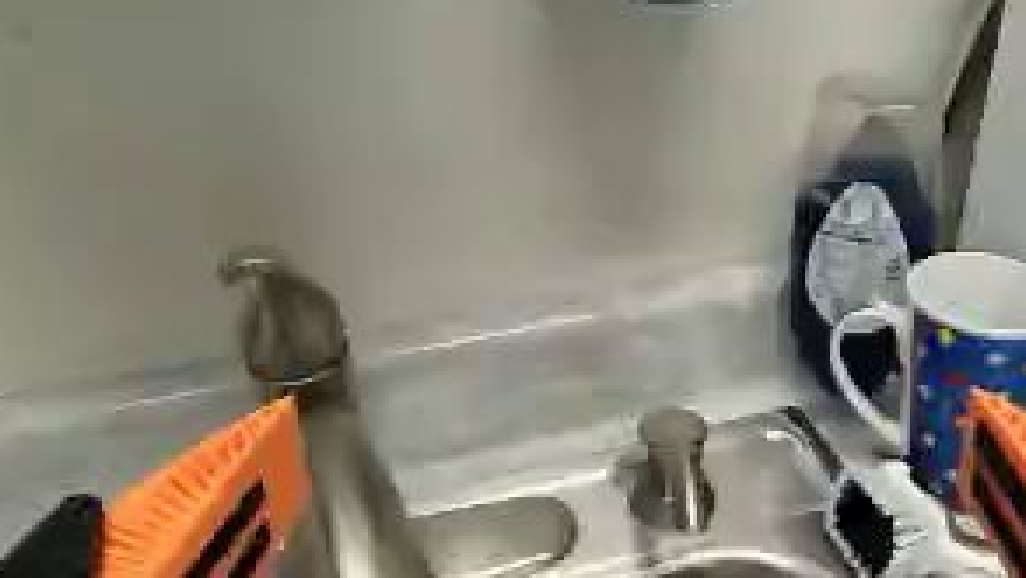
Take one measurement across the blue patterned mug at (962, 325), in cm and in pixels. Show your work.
Actual size ~ 13.5 cm
Opposite edges: (879, 435), (1012, 259)
Size in pixels = sqrt((1012 - 879)**2 + (435 - 259)**2) = 221 px
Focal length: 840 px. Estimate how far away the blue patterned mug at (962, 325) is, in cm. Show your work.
Depth = focal length * actual size / size in pixels = 840 * 13.5 / 221 = 51.3 cm
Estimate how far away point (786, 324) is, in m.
0.60
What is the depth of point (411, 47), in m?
0.46
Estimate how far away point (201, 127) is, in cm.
44.5
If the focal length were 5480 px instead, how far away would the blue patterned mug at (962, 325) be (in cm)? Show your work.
Depth = focal length * actual size / size in pixels = 5480 * 13.5 / 221 = 334.8 cm
